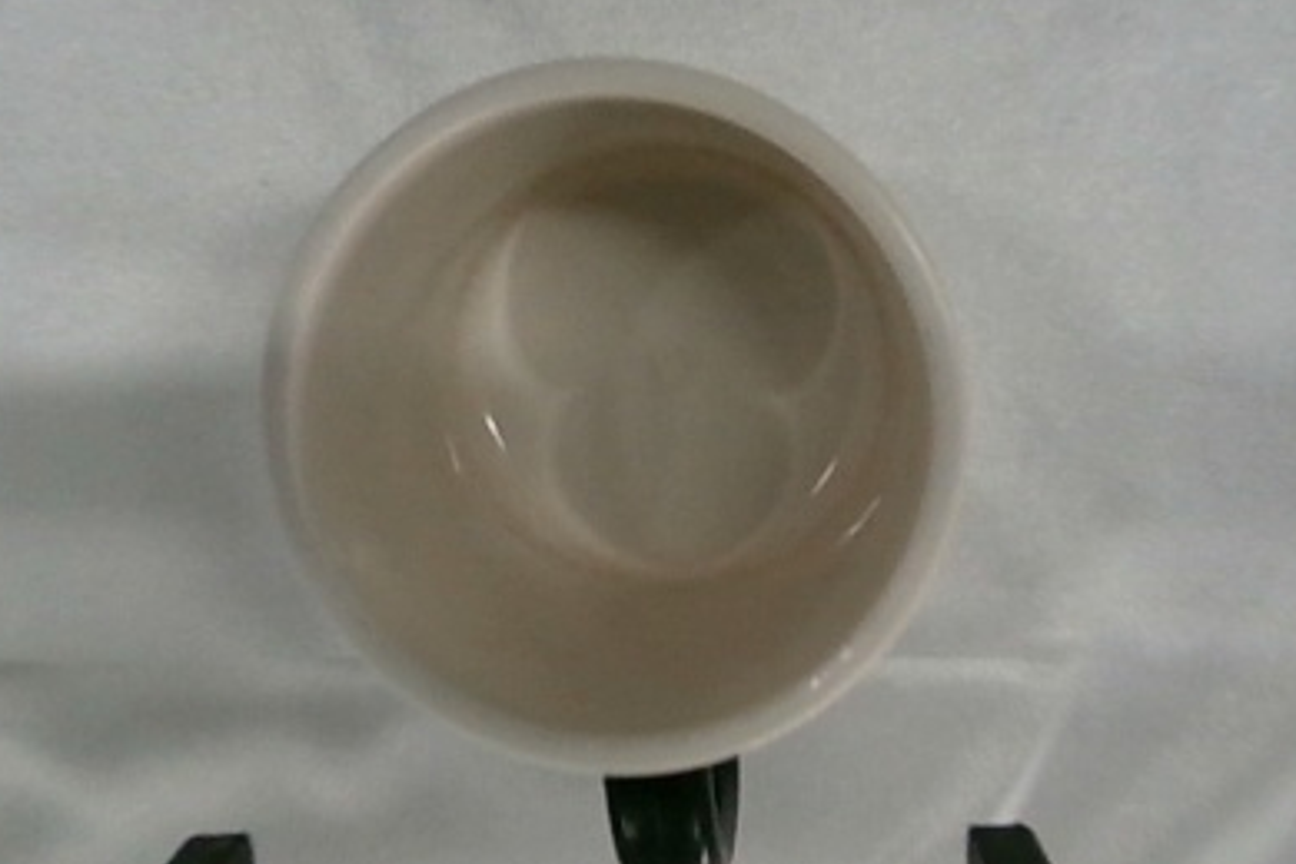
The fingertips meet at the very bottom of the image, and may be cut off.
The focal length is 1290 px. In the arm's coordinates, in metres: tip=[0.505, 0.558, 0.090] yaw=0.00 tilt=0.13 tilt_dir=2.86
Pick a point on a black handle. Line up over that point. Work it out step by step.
Black handle: pixel (676, 822)
Where the gripper would land: (699, 653)
Error right in the image ≈ -0.002 m
Error up in the image ≈ -0.023 m
Image right, in the arm's axes = (cos(yaw), sin(yaw)) = (cos(0.00), sin(0.00)) = (1.000, 0.000)
Image up, in the arm's axes = (-sin(yaw), cos(yaw)) = (0.000, 1.000)
Move = error right * image right + error up * image up = -0.002 * (1.000, 0.000) + (-0.023) * (0.000, 1.000) = (-0.002, -0.023) m
Target = tip + move = (0.505, 0.558) + (-0.002, -0.023) = (0.503, 0.535) m
Distance to move = sqrt((-0.002)^2 + (-0.023)^2) = 0.023 m
Lined up before the move (within 0.02 m)? 0.023 >= 0.02, so no
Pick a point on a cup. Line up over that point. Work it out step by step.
Cup: pixel (616, 367)
Where the gripper would land: (699, 653)
Error right in the image ≈ -0.015 m
Error up in the image ≈ 0.057 m
Image right, in the arm's axes = (cos(yaw), sin(yaw)) = (cos(0.00), sin(0.00)) = (1.000, 0.000)
Image up, in the arm's axes = (-sin(yaw), cos(yaw)) = (0.000, 1.000)
Move = error right * image right + error up * image up = -0.015 * (1.000, 0.000) + 0.057 * (0.000, 1.000) = (-0.015, 0.057) m
Target = tip + move = (0.505, 0.558) + (-0.015, 0.057) = (0.490, 0.615) m
Distance to move = sqrt((-0.015)^2 + 0.057^2) = 0.059 m
Lined up before the move (within 0.02 m)? 0.059 >= 0.02, so no
